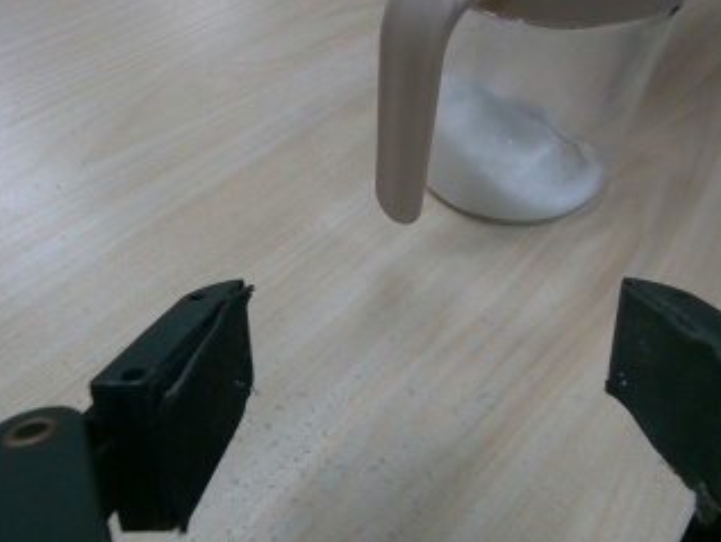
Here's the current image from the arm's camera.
Which is the closer of the two, the spot at pixel <626, 481> or the spot at pixel <405, 244>? Answer: The spot at pixel <626, 481>
how much deeper in the frame is the spot at pixel <524, 222> than the spot at pixel <135, 324>
Answer in inches. No need to be exact. Say it as you would aloud. Answer: One inch
How far off is the spot at pixel <353, 308> from whoever took this picture? Answer in inches. No need to be exact. Say it as you would aloud. Answer: Six inches
How long would a straight line from the spot at pixel <626, 481> to the spot at pixel <394, 299> be? Answer in inches. No need to be exact. Say it as you would aloud. Answer: Three inches
Which is closer to where the photo was taken from, the spot at pixel <30, 137> or the spot at pixel <394, 299>? Answer: The spot at pixel <394, 299>
Measure how far the spot at pixel <135, 324> and the spot at pixel <353, 308> are from each other. Answer in inches. No need to be exact. Say it as you would aloud. Answer: Three inches
